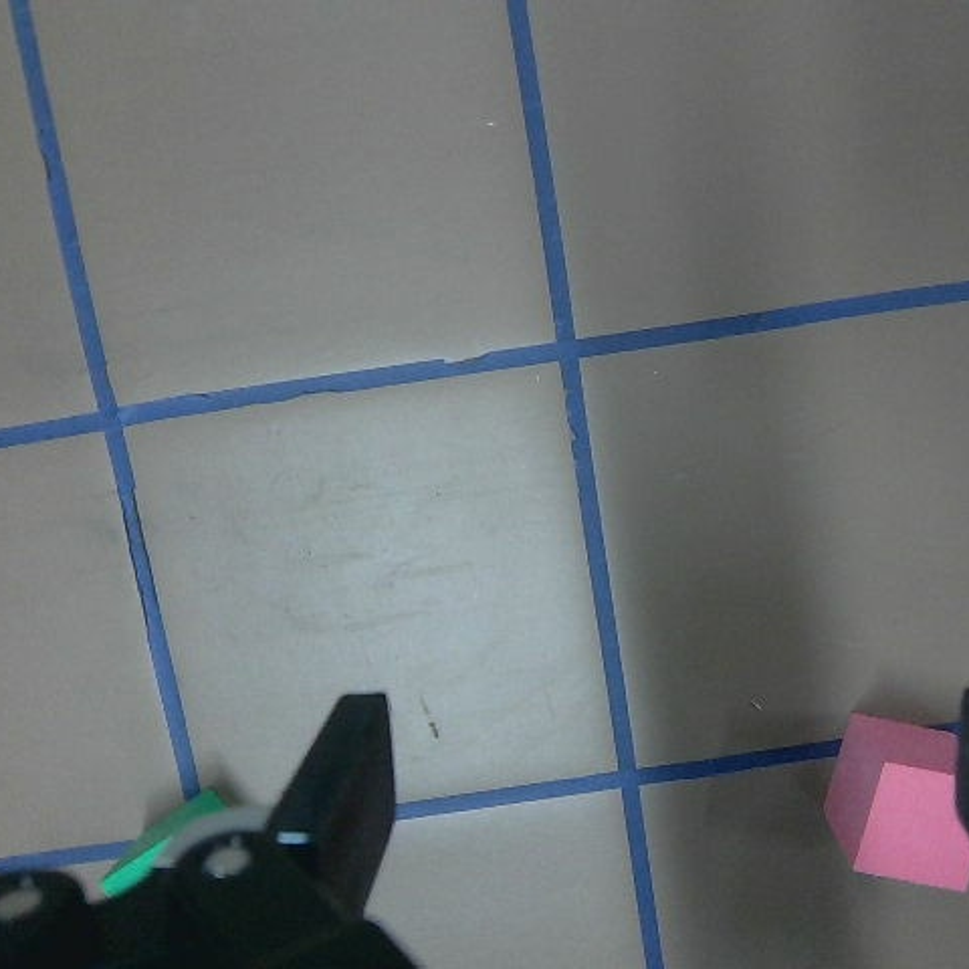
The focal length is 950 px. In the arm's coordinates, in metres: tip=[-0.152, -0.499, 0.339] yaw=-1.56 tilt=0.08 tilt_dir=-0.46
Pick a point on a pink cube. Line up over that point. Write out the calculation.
Pink cube: pixel (893, 812)
Spot straight below the gripper: (619, 469)
Gap right in the image ≈ 0.131 m
Gap up in the image ≈ -0.166 m
Image right, in the arm's axes = (cos(yaw), sin(yaw)) = (cos(-1.56), sin(-1.56)) = (0.011, -1.000)
Image up, in the arm's axes = (-sin(yaw), cos(yaw)) = (1.000, 0.011)
Move = gap right × image right + gap up × image up = 0.131 × (0.011, -1.000) + (-0.166) × (1.000, 0.011) = (-0.165, -0.133) m
New position = tip + move = (-0.152, -0.499) + (-0.165, -0.133) = (-0.317, -0.632) m
Distance to move = √((-0.165)² + (-0.133)²) = 0.212 m
Already lined up (within 0.02 m)? 0.212 ≥ 0.02, so no
